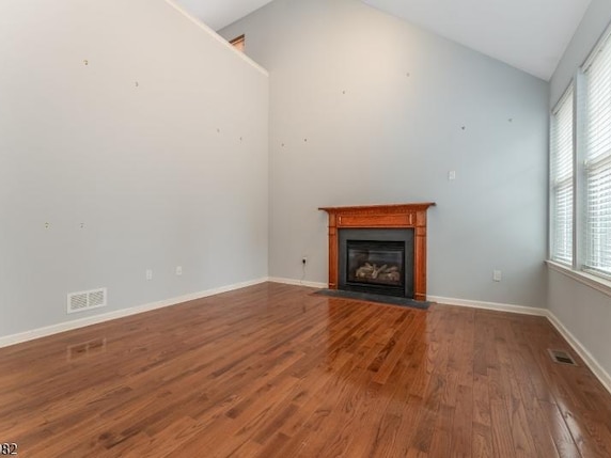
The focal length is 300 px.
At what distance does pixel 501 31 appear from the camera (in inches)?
119

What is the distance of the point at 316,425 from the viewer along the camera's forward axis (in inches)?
58.8

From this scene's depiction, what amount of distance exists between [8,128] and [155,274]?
1.92 meters

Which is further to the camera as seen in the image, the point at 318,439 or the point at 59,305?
the point at 59,305

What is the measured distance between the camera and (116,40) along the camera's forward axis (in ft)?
10.5

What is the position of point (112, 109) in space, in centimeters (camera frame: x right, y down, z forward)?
(-205, -127, 318)

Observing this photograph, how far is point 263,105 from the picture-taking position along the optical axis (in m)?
5.38

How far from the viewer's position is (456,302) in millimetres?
3904

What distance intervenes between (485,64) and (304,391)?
13.8 ft

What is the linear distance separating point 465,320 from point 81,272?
155 inches

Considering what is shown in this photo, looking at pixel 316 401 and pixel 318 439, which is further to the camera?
pixel 316 401

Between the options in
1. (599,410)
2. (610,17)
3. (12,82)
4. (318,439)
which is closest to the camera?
(318,439)

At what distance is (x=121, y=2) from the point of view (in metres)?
3.23

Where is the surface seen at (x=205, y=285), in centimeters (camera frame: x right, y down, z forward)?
(-142, 80, 427)

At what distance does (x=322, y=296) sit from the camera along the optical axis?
430 centimetres

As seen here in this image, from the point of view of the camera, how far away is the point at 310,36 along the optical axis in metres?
5.07

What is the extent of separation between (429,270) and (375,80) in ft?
9.34

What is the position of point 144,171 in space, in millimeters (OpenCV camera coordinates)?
(-1876, -672, 3494)

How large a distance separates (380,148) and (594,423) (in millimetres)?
3622

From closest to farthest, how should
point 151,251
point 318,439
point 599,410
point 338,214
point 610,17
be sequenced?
1. point 318,439
2. point 599,410
3. point 610,17
4. point 151,251
5. point 338,214

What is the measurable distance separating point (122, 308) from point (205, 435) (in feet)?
7.94

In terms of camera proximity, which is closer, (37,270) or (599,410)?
(599,410)

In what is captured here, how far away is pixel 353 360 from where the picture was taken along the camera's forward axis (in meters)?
2.24
